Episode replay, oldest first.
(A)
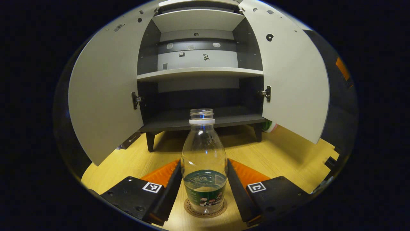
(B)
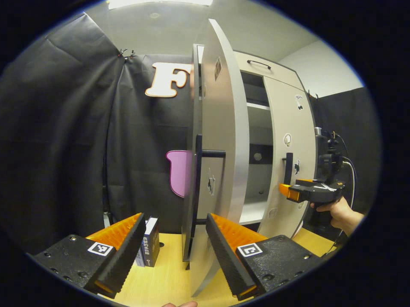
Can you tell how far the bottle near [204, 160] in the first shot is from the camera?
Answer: 10.1 cm
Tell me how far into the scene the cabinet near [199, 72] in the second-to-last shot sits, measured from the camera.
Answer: 29.7 cm
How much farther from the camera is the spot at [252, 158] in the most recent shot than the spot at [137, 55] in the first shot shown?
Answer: 46.0 cm
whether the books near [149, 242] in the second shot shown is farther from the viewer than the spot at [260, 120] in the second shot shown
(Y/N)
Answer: N
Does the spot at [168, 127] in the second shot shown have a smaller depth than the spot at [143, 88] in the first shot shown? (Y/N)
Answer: N
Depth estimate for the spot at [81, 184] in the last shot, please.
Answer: 39.3 cm
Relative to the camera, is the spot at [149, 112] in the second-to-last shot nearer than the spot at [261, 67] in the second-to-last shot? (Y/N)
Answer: N
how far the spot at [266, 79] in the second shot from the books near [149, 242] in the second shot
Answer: 78.4 cm
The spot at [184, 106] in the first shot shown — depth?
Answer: 56.4 cm
